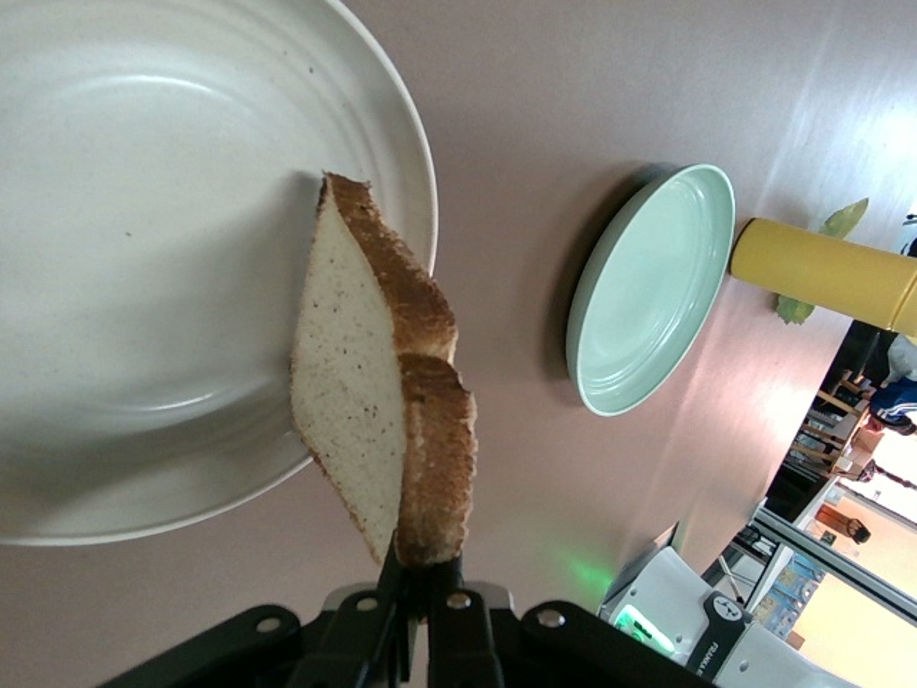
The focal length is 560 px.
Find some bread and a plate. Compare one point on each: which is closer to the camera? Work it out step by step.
Bread: at (383, 409), depth ~ 15.8 cm
Plate: at (648, 287), depth ~ 44.0 cm
Comparison: 15.8 < 44.0
Closer: bread
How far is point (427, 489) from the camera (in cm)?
12.7
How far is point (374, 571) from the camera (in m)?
0.360
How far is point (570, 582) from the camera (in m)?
0.633
